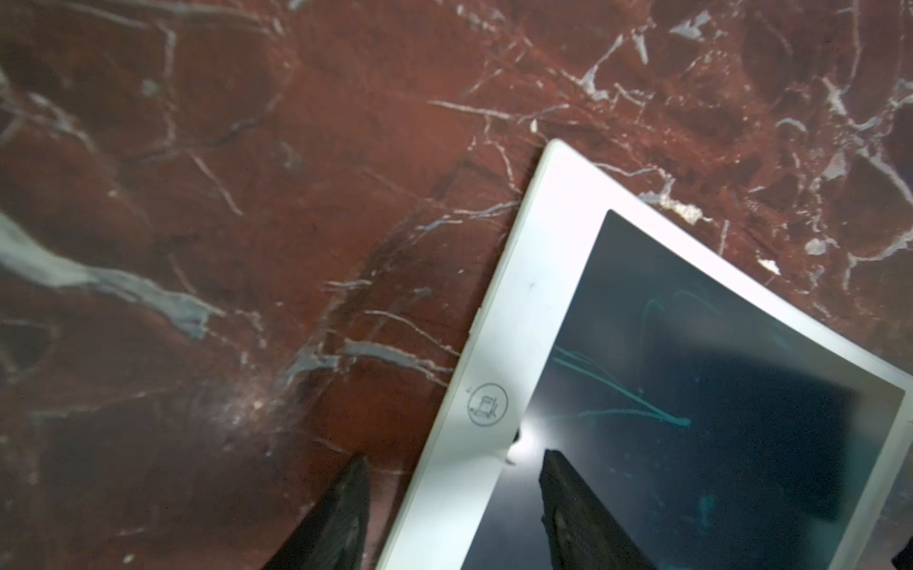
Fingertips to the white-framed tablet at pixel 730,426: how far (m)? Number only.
0.123
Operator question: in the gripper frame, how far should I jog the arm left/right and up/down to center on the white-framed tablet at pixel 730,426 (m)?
right: 0.116 / down: 0.024
